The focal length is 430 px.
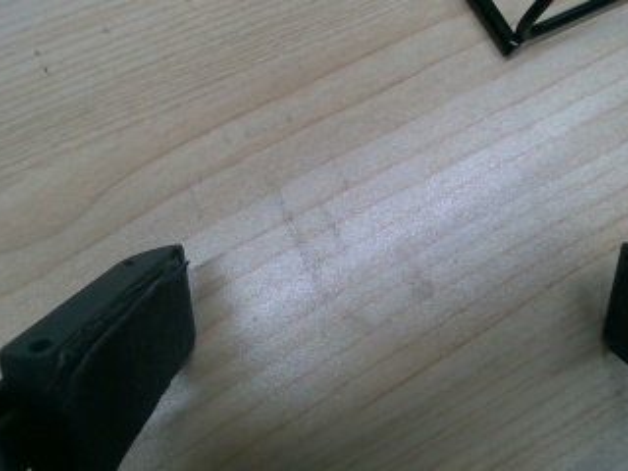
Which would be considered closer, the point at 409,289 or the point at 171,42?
the point at 409,289

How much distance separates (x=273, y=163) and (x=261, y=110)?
1.6cm

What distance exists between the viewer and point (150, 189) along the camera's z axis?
0.372 feet

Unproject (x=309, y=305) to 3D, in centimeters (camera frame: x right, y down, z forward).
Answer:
(-0.1, 1.7, 10.2)

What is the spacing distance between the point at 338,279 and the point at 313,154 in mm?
33

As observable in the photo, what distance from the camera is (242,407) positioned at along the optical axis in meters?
0.099

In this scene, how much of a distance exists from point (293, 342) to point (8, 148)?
9.2 centimetres

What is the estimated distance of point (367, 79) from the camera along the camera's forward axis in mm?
114

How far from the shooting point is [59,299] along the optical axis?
0.109 metres

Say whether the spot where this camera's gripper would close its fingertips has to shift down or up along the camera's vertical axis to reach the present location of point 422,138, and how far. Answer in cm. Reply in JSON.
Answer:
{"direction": "up", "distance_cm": 3.3}

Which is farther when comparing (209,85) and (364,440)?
(209,85)

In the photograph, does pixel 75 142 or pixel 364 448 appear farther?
pixel 75 142

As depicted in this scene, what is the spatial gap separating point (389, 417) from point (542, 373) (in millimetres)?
36

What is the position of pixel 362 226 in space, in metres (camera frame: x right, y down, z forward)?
(0.012, -0.002, 0.105)

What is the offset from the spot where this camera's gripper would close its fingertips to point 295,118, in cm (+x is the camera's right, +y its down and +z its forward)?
(-2.5, -3.8, 0.1)

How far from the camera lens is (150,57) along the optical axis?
122 millimetres

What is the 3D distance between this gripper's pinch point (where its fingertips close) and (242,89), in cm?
6.2

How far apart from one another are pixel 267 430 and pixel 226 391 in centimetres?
1.3

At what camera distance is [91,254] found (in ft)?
0.365

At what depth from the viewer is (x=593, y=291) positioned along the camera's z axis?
0.095m

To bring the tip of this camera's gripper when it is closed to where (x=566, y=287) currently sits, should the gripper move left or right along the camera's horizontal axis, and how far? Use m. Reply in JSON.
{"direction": "right", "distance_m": 0.040}

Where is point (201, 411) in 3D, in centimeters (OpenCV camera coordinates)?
(-2.6, 4.0, 10.0)

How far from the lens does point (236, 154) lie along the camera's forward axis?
0.113 m

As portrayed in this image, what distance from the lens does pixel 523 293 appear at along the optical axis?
97mm
